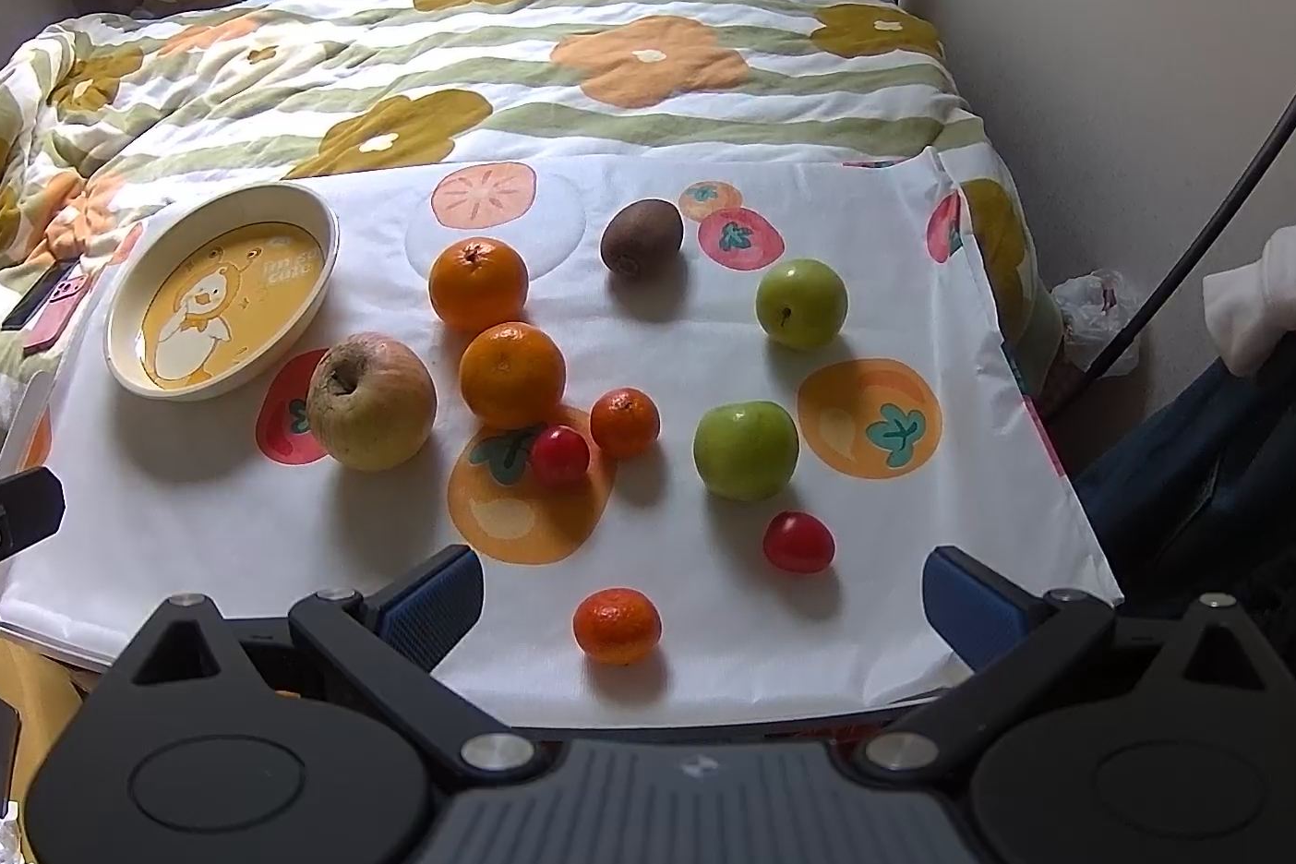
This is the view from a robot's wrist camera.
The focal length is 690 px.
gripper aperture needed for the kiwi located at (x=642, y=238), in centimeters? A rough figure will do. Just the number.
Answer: 5
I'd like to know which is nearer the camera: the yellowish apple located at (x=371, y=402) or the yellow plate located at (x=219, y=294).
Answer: yellowish apple
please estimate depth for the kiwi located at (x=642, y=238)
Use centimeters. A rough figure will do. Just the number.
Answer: 42
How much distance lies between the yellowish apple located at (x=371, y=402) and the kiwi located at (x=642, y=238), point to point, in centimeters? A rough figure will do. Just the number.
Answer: 19
